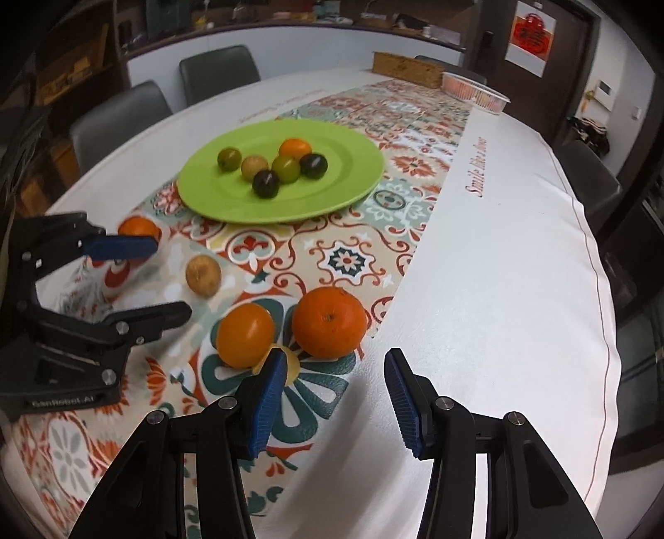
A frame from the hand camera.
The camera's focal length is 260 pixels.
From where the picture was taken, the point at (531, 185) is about 316 millimeters away.
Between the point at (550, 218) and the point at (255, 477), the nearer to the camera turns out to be the point at (255, 477).
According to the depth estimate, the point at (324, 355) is 134 millimeters from the camera.
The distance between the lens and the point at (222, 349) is 128 millimeters.
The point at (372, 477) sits 112 millimeters from the camera.
